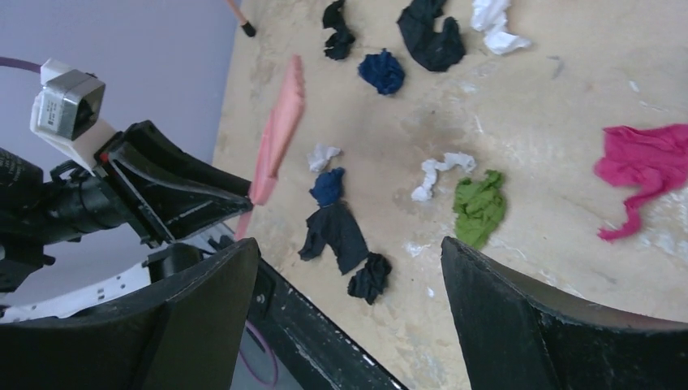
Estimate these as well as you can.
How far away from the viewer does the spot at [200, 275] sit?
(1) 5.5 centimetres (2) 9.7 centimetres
(2)
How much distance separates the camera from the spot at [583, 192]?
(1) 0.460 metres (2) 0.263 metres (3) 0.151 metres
(2)
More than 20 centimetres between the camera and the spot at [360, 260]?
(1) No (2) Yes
(2)
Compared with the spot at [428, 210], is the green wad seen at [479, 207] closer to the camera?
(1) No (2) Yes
(2)
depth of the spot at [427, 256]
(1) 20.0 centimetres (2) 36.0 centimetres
(2)
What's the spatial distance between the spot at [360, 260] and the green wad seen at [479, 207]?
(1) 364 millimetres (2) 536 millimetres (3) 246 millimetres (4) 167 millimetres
(4)
